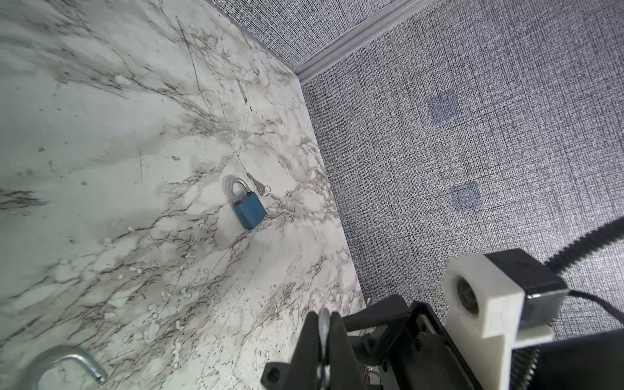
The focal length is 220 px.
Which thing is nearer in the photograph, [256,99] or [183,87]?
[183,87]

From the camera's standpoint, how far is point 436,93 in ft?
1.932

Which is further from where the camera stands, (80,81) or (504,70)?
(504,70)

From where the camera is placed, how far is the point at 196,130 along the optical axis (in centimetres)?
29.0

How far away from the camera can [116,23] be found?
23.8 centimetres

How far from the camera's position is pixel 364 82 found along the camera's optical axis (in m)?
0.659

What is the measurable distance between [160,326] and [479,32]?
0.809m

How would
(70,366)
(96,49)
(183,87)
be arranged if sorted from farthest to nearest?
(183,87), (96,49), (70,366)

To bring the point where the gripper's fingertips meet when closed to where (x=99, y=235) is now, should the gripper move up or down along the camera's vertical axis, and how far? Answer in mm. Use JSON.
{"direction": "up", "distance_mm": 24}

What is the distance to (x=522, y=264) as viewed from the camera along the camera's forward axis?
116 mm

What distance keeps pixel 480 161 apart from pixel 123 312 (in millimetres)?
716

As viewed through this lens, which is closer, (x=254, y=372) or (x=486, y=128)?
(x=254, y=372)

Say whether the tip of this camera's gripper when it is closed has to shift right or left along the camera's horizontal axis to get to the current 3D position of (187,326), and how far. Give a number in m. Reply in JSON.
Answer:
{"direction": "left", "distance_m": 0.133}

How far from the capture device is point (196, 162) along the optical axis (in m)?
0.277

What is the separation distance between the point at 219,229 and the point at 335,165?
494 millimetres

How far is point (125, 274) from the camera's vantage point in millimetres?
186

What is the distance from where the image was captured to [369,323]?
17.0 cm

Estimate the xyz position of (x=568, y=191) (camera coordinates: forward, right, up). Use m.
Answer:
(0.506, 0.575, 0.019)

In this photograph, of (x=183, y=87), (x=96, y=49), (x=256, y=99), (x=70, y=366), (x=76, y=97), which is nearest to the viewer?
(x=70, y=366)

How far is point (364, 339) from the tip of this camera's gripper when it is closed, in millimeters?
123

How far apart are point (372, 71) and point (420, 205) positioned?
0.397 metres

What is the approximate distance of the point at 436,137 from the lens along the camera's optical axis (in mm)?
600

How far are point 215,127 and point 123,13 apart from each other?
14.0cm

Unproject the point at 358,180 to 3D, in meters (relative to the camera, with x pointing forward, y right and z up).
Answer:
(0.694, 0.118, 0.056)

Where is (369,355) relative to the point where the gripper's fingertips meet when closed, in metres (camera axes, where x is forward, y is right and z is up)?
(0.086, 0.040, -0.069)

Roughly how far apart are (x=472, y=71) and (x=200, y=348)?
75.5 cm

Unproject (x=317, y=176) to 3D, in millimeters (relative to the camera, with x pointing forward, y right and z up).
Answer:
(597, -9, 58)
